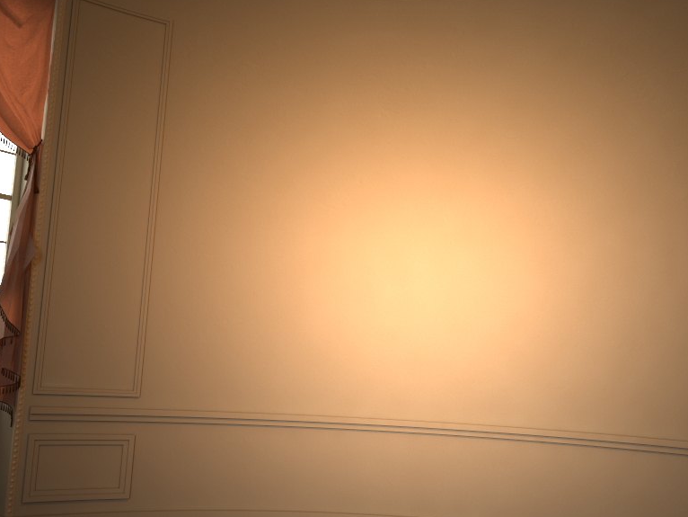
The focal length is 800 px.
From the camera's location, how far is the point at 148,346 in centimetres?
590

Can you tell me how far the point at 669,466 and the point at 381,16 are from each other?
4.08m

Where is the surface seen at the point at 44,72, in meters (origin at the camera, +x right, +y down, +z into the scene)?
(-2.05, -1.27, 5.78)

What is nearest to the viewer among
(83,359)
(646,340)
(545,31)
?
(646,340)

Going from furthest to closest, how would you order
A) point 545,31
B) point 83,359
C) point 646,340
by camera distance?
point 545,31 > point 83,359 > point 646,340

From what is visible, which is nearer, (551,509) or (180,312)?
(551,509)

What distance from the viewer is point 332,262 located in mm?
6245

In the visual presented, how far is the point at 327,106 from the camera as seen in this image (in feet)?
21.1

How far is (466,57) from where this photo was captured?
6.34 m

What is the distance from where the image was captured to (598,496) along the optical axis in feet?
17.6

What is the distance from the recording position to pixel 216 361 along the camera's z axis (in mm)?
6034

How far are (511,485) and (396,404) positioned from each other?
41.4 inches

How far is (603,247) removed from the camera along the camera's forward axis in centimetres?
563

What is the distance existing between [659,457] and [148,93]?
448 centimetres

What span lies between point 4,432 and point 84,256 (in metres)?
1.28

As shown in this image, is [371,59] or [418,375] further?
[371,59]

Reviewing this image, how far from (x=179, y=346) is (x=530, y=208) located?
2.81 metres

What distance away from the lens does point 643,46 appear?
568 centimetres

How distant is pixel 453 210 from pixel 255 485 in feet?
8.41

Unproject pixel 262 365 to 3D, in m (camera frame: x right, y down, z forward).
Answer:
(-0.61, 0.81, 6.09)

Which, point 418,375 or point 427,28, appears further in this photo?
point 427,28

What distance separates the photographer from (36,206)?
5.65 m

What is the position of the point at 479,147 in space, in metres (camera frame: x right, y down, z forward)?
(1.06, -0.86, 6.20)
